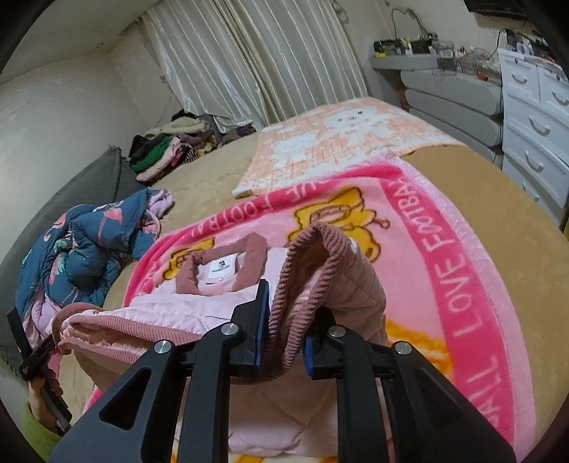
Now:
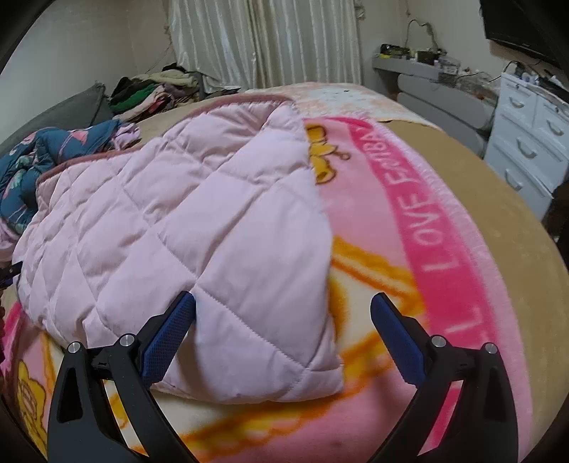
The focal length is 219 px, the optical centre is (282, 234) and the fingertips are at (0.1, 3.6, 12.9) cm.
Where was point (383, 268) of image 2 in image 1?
[424, 343]
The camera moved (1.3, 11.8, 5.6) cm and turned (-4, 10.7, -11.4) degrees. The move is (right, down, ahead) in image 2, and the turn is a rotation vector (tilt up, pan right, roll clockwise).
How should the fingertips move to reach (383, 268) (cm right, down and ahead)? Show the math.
In image 1: (424, 343)
Lens distortion: too large to triangulate
Estimated depth ≈ 19.1 cm
Right of the camera ≈ 9.6 cm
Down from the camera ≈ 3.2 cm
From the fingertips = (right, down, depth) − fingertips = (9.6, 3.2, 19.1) − (0.1, 3.6, 12.9) = (9.5, -0.4, 6.2) cm
If I closed now, would that point be between the fingertips? no
